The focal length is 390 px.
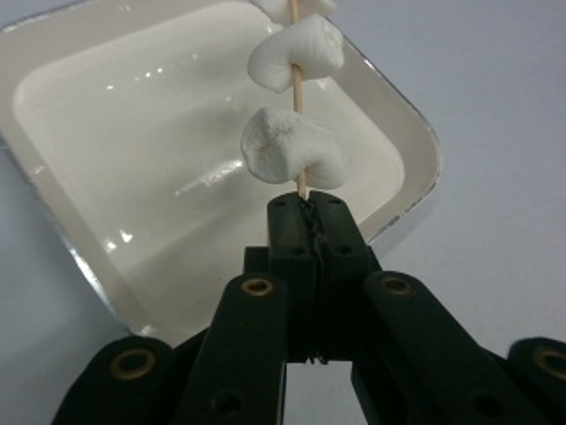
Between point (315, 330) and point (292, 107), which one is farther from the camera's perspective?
point (292, 107)

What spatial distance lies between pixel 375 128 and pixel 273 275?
13.3 cm

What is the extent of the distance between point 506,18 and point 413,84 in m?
0.107

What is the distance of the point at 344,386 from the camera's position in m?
0.139

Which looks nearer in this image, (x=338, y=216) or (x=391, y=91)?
(x=338, y=216)

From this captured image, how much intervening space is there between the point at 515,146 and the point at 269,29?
0.146 m

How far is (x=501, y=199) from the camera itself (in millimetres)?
193

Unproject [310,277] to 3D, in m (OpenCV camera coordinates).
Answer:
(0.006, 0.013, 0.079)

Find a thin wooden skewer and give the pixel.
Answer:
(298, 84)

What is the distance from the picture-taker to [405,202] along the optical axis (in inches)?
6.44

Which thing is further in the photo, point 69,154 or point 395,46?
point 395,46

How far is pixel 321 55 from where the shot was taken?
11.8 centimetres

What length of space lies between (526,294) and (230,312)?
160 mm

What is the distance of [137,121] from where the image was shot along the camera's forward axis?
0.161m

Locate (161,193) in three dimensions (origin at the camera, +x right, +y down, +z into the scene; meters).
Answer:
(-0.048, -0.007, 0.150)

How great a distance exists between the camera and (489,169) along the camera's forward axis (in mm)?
199

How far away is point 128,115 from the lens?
16.1 centimetres

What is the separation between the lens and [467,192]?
0.190 m
